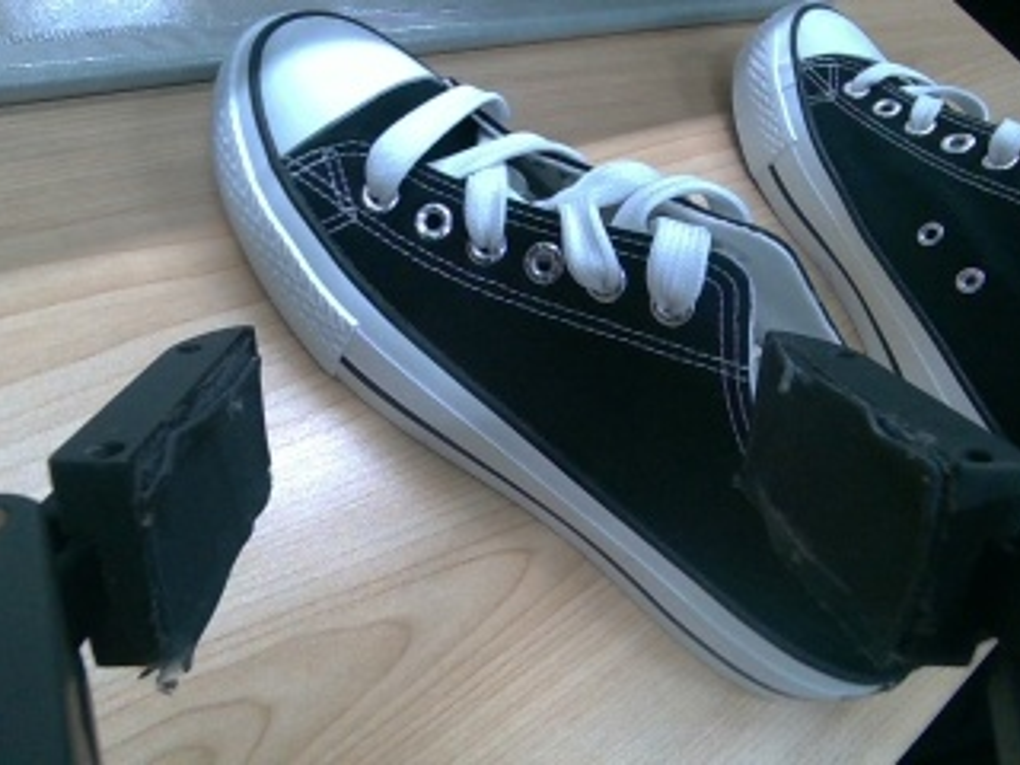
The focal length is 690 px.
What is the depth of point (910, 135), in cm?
26.3
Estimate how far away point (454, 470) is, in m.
0.20
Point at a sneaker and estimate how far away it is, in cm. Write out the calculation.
Location: (537, 298)
Edges: (478, 478), (702, 183)
Size in pixels = sqrt((702 - 478)^2 + (478 - 183)^2) = 370 px
Physical size ≈ 9.4 cm
Depth = focal length * physical size / size in pixels = 690 * 9.4 / 370 = 17.5 cm
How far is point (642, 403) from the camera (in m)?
0.17
